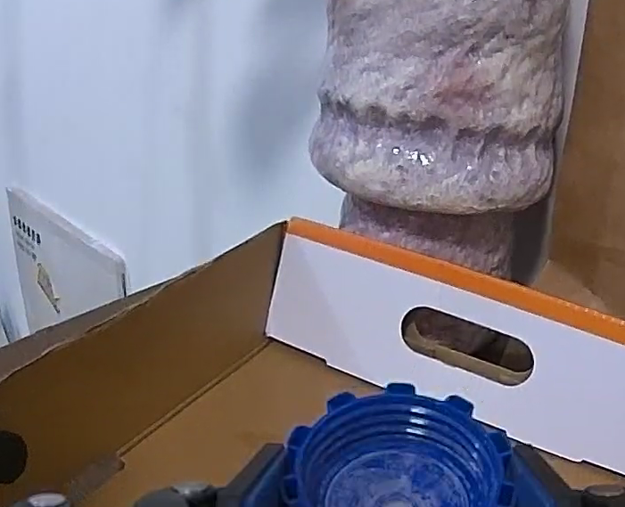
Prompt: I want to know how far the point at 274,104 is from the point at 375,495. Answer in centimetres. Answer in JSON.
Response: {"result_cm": 47.1}

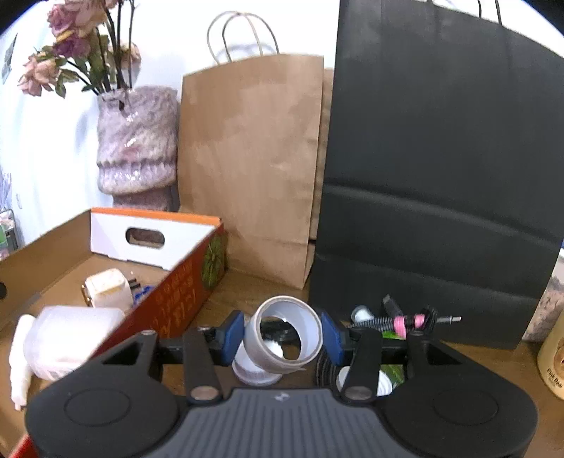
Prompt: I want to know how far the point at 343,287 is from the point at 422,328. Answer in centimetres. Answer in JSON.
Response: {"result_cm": 8.8}

